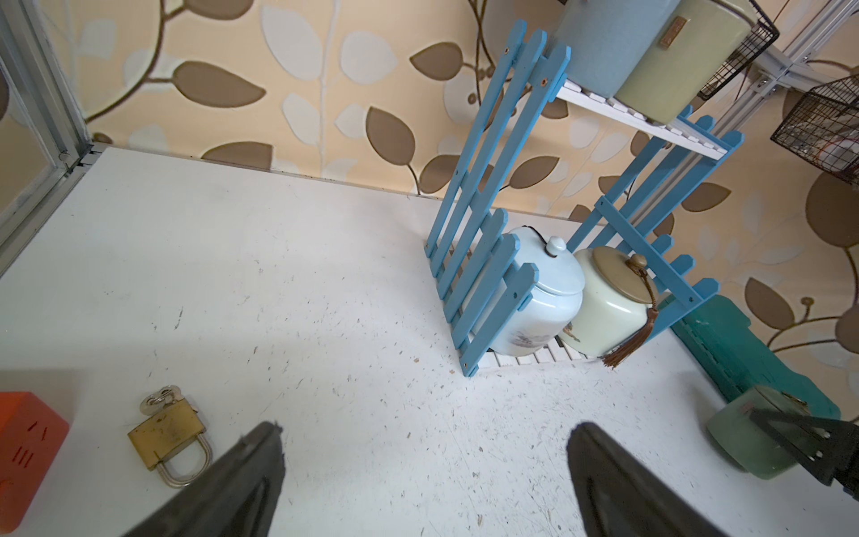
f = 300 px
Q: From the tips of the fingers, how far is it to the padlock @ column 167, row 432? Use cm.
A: 24.3 cm
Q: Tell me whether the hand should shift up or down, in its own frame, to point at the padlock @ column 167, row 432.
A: down
